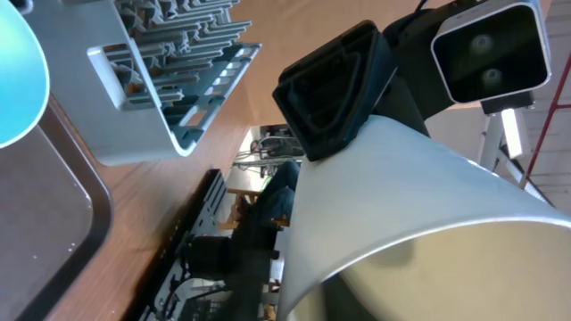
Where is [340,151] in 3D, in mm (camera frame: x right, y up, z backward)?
(22, 4, -122)

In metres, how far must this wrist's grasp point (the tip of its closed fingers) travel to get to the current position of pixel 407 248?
0.07

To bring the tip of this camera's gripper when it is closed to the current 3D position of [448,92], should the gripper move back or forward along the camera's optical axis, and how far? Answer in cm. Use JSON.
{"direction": "forward", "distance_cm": 7.4}

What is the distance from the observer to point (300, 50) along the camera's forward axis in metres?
0.78

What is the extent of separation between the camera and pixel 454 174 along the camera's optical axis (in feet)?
0.27

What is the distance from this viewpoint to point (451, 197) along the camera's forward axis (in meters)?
0.07

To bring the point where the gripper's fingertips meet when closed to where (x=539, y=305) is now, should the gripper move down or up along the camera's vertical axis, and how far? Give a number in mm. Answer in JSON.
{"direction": "down", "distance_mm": 18}

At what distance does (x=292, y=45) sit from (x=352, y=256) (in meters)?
0.79

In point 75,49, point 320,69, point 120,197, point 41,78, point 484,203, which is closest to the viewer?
point 484,203

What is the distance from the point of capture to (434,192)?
0.07 metres

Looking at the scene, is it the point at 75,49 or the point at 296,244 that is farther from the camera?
the point at 75,49

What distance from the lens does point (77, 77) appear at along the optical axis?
10.50 inches

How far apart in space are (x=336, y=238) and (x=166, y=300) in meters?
0.40

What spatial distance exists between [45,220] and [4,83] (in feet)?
0.41

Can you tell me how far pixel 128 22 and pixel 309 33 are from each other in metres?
0.49

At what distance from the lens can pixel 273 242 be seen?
41.3 cm

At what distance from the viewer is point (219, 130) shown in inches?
25.29

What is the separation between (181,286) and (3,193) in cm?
26.2

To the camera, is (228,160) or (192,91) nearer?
(192,91)

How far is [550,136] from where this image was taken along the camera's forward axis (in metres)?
2.74

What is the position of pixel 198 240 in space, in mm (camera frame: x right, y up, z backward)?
(-137, -122, -444)

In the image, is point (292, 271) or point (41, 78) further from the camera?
point (41, 78)

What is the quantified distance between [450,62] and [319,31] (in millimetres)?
664

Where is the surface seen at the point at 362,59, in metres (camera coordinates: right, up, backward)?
(0.034, 0.046, -0.132)

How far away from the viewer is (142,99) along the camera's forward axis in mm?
285

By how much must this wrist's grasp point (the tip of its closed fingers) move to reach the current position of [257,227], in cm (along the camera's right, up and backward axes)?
(-4.3, -6.3, -32.5)

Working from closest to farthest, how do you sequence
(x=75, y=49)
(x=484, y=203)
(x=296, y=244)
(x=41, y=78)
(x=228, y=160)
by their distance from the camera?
1. (x=484, y=203)
2. (x=296, y=244)
3. (x=41, y=78)
4. (x=75, y=49)
5. (x=228, y=160)
